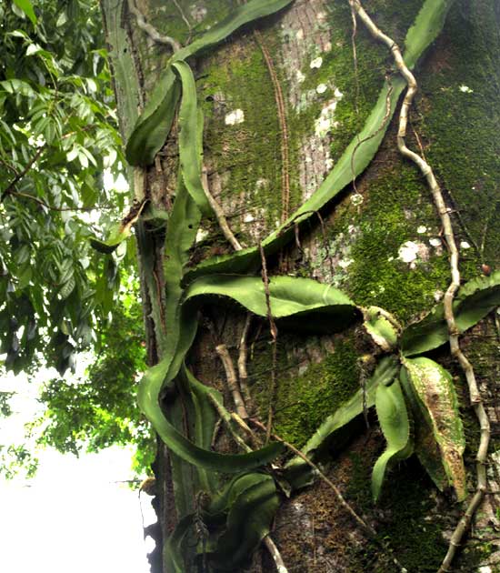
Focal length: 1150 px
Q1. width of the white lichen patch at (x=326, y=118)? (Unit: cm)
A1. Around 3 cm.

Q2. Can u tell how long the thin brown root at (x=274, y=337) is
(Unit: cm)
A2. Around 28 cm.

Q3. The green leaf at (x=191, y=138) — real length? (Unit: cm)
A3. Around 24 cm.

